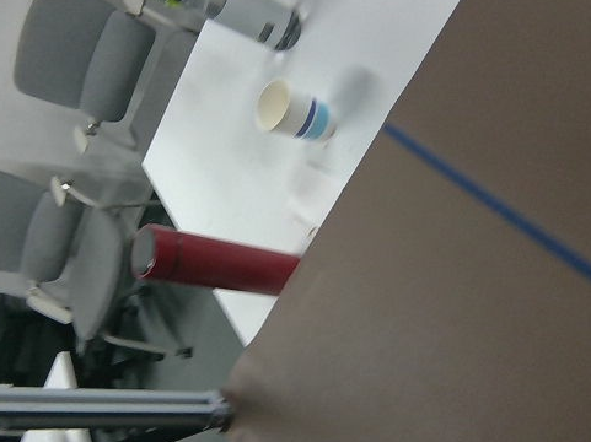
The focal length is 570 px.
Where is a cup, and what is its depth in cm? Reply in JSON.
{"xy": [286, 111], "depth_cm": 74.4}
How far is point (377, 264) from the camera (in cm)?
54.5
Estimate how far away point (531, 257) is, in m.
0.42
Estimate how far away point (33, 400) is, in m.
0.66
